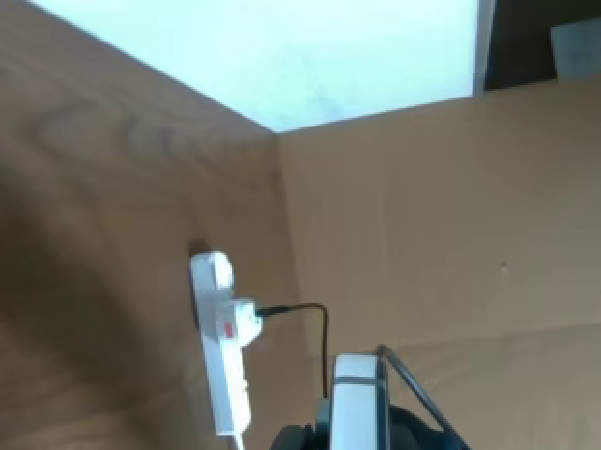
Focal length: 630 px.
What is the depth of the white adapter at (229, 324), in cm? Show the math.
Real span ≈ 20.3 cm
Opposite edges: (219, 253), (245, 426)
Apparent span = √((245 - 219)² + (426 - 253)²) = 175 px
Depth = focal length × real span / apparent span = 630 × 20.3 / 175 = 73.1 cm
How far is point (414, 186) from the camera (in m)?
1.085
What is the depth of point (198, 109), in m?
0.802
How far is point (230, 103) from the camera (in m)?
0.887
